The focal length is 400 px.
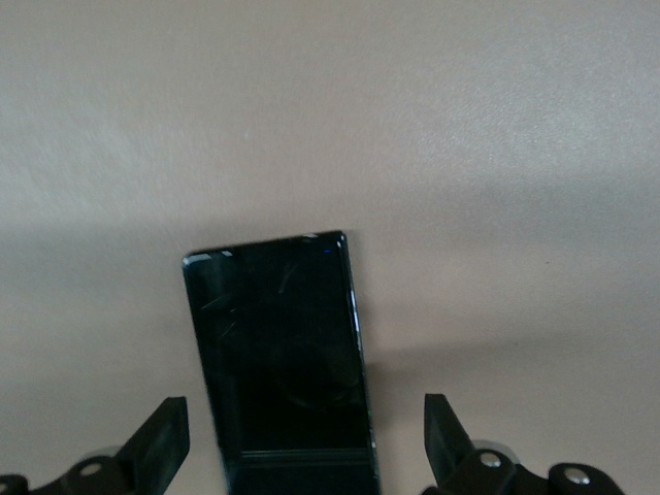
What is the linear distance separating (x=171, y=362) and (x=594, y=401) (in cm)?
20.0

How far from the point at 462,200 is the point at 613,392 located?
0.388 ft

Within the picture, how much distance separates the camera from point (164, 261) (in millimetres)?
177

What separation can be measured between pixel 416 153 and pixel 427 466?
0.489 feet

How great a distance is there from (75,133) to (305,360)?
13.8cm

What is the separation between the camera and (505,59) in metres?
0.167

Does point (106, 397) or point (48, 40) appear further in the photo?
point (106, 397)

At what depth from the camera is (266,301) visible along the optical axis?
0.566 ft

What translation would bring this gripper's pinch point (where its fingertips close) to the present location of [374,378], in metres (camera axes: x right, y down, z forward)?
(0.030, -0.003, 0.023)

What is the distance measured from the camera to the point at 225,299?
0.173 metres

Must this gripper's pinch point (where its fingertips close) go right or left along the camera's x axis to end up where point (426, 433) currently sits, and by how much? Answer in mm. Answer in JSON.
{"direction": "right", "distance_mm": 44}

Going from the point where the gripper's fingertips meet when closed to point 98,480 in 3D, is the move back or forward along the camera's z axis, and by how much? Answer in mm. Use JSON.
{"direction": "back", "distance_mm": 65}

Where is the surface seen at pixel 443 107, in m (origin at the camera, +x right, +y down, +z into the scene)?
(0.047, -0.061, 0.170)

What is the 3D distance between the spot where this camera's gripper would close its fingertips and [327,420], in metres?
0.022

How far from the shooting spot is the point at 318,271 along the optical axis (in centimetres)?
17.1

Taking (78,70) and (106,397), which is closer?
(78,70)

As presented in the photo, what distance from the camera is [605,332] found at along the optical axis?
184mm

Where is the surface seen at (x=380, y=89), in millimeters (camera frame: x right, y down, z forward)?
(20, -69, 168)

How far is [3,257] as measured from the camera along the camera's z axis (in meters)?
0.175

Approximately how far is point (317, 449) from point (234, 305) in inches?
2.99

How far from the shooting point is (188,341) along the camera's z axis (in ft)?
0.599

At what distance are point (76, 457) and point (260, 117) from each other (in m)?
0.181

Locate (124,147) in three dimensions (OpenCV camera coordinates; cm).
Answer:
(-8.9, -4.4, 16.9)

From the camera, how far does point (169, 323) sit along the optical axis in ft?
0.594
